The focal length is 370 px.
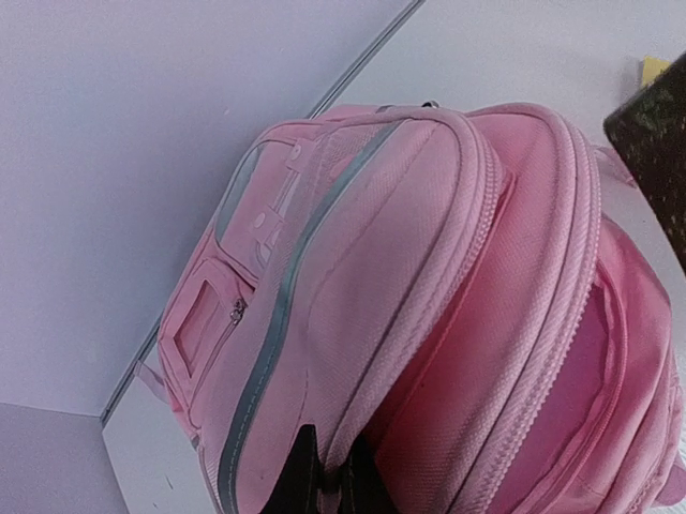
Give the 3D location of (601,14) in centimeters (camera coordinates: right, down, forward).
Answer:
(31.7, -27.9, 28.7)

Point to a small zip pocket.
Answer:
(209, 322)

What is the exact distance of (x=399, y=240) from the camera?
84 mm

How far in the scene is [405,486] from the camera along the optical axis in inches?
2.81

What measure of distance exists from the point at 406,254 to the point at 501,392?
0.037 m

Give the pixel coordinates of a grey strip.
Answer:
(281, 311)

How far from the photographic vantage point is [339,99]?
0.463 meters

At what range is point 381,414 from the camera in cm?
7.8

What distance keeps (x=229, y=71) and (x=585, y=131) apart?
402 millimetres

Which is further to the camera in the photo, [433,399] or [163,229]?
[163,229]

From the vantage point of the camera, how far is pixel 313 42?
0.443 m

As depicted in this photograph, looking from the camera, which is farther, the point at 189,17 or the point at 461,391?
the point at 189,17

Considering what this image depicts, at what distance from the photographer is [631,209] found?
0.231 m

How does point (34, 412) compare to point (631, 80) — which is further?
point (34, 412)

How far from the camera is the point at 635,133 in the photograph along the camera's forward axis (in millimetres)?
110

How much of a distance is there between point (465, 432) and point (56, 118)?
45.2 cm

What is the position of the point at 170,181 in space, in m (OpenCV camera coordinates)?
(-0.214, -0.091, 0.442)

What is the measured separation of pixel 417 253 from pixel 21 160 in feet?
1.466

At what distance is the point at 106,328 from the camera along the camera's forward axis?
49.7cm
